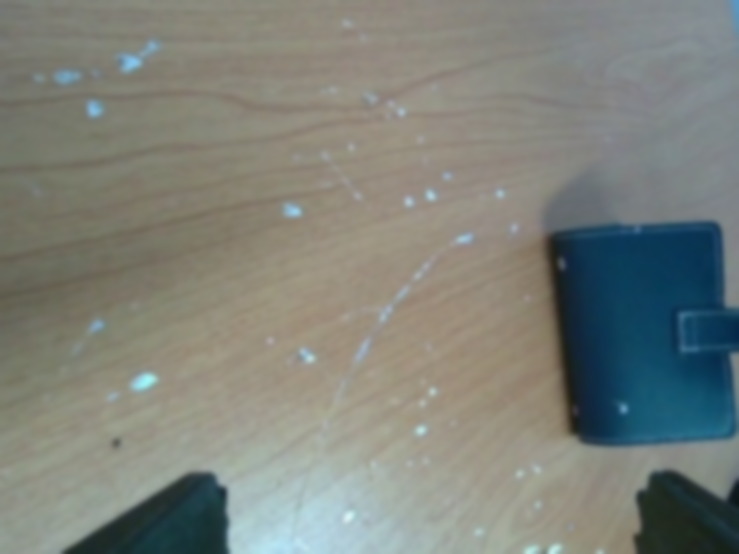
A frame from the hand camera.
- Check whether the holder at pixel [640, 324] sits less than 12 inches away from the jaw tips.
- Yes
